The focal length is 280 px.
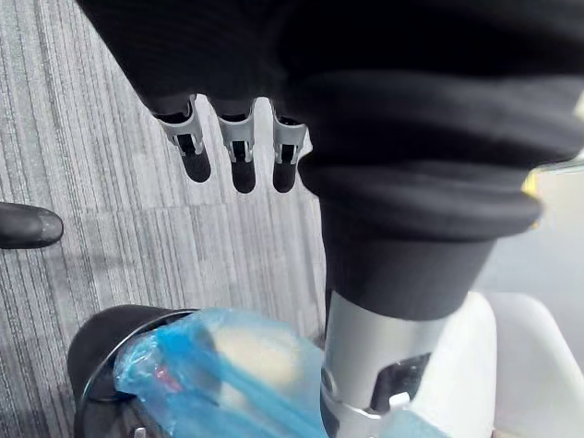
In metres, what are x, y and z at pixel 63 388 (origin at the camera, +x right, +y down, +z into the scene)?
(-0.372, 0.277, 0.456)

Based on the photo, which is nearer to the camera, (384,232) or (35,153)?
(384,232)

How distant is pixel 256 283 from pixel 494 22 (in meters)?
0.74

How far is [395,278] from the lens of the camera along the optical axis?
67mm

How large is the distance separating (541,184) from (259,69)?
172.2cm

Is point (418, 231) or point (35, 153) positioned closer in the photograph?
point (418, 231)

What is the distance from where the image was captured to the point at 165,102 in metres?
0.09

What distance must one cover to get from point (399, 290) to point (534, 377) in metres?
1.18

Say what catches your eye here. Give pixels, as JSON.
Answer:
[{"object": "single small black bin", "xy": [104, 336]}]

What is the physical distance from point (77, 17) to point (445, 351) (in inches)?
38.81

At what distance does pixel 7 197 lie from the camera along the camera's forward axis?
436mm

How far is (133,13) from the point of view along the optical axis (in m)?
0.06

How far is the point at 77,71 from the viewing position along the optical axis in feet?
1.67

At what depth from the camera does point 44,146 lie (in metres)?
0.47

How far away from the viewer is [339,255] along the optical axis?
7.3cm

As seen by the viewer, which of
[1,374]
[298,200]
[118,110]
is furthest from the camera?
[298,200]

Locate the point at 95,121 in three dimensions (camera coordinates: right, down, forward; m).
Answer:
(-0.353, -0.175, 0.522)

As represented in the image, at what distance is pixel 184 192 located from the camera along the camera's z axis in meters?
0.62
